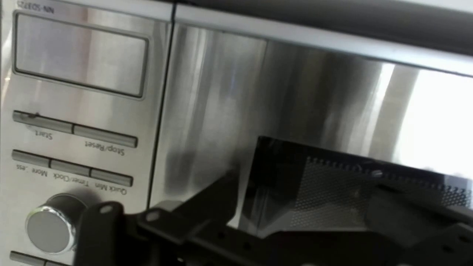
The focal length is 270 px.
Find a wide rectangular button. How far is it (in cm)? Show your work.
Position in the image: (23, 117)
Edge pixels: (12, 115), (71, 128)
Span in pixels = sqrt((71 - 12)^2 + (128 - 115)^2) = 60 px
Physical span ≈ 3.3 cm
Depth = focal length * physical span / span in pixels = 270 * 3.3 / 60 = 14.8 cm
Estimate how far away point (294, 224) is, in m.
0.143
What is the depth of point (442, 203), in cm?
10.8
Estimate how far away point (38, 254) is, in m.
0.157
